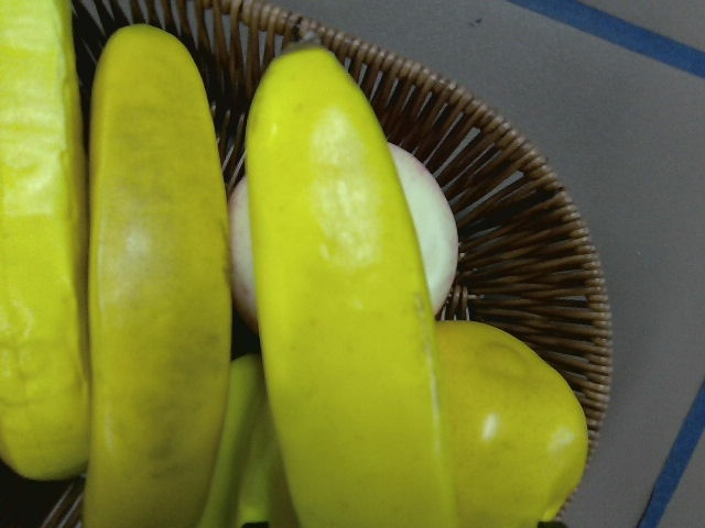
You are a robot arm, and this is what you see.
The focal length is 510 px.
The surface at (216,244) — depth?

It's about 15.0 cm away.

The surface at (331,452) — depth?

It's about 11.0 cm away.

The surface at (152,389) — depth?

It's about 13.6 cm away.

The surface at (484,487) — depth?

It's about 14.5 cm away.

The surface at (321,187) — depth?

It's about 10.9 cm away.

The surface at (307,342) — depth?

It's about 10.9 cm away.

